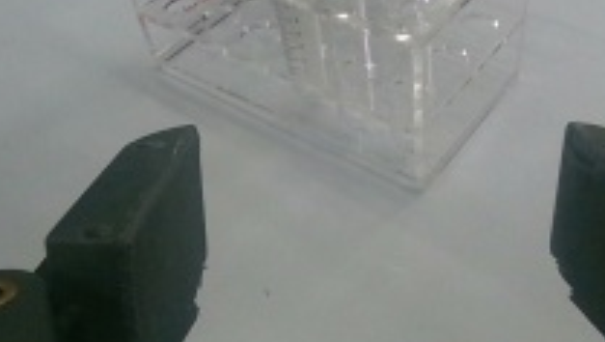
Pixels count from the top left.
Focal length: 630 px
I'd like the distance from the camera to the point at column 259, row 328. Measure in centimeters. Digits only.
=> 20.9
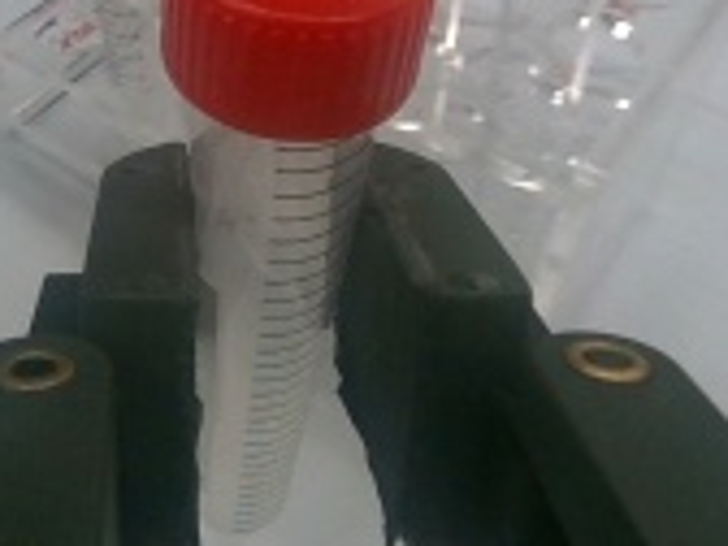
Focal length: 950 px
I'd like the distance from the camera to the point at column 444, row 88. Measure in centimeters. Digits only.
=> 17.2
